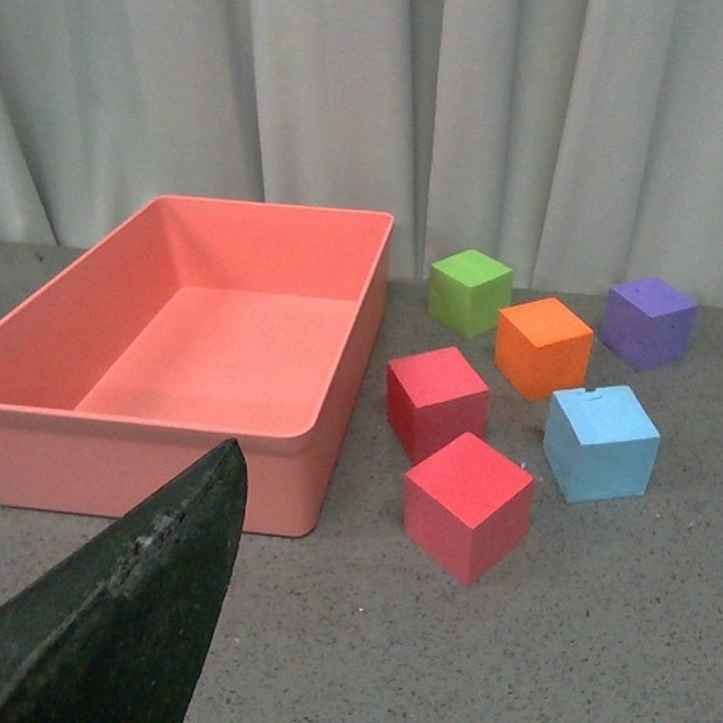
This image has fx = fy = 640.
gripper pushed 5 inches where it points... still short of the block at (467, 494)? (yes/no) Yes
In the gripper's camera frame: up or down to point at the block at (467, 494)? down
